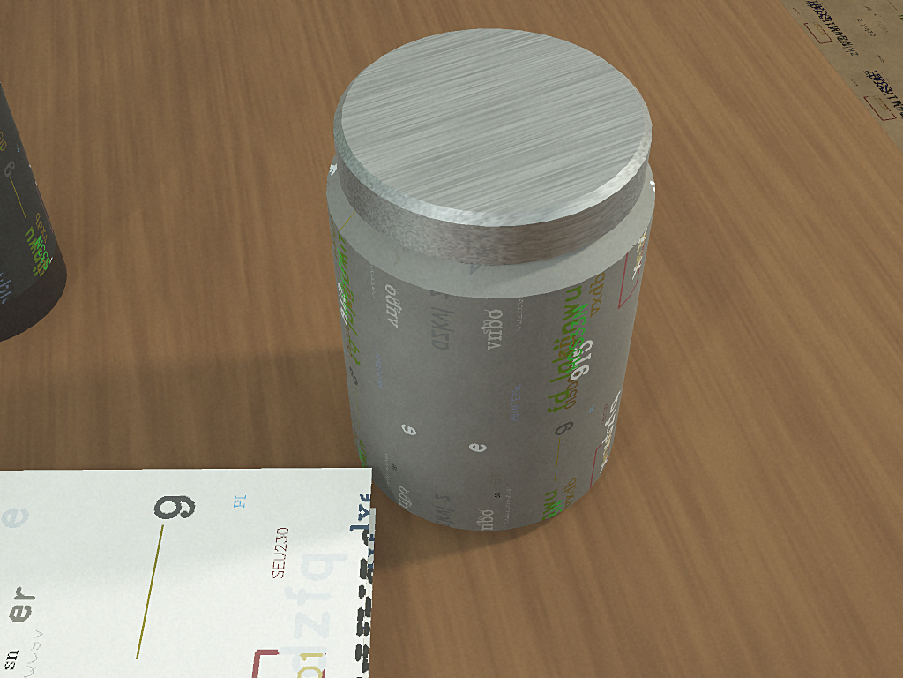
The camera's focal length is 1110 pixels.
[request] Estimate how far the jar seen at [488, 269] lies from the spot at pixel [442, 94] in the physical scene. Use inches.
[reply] 2 in
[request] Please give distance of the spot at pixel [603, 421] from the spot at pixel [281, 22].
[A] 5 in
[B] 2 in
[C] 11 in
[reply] [C] 11 in
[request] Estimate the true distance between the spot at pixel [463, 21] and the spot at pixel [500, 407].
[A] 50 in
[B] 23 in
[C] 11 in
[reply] [C] 11 in
